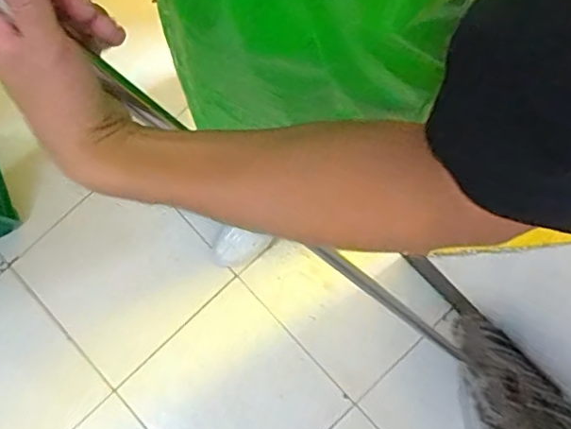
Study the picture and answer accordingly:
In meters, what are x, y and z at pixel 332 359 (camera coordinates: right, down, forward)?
(0.102, 0.337, 1.367)

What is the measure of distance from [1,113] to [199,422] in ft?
2.932

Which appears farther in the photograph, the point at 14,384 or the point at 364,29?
the point at 14,384

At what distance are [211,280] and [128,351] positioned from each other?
254 millimetres

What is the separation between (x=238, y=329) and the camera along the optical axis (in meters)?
1.351

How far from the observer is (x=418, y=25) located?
0.893ft

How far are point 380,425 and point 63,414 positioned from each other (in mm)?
720

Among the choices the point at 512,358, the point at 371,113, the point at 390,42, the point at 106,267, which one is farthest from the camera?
the point at 106,267

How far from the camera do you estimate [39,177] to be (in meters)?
1.287

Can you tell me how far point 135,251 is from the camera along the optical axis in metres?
1.311

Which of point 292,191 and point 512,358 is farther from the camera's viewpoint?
point 512,358

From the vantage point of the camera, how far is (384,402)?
1.335 m

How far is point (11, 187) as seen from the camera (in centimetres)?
125.8

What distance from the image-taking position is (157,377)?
129.2 centimetres

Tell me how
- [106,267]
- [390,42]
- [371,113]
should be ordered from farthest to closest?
1. [106,267]
2. [371,113]
3. [390,42]

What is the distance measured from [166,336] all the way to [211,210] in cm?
102.7

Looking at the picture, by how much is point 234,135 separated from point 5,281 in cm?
115.1

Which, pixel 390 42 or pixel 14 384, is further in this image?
pixel 14 384

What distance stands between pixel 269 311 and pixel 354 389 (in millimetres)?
259

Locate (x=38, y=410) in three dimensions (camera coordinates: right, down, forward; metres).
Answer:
(-0.577, 0.458, 1.259)

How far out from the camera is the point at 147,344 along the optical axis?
1291mm

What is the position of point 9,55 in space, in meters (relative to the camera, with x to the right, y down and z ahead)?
(-0.164, -0.095, 0.308)

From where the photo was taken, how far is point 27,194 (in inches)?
50.27
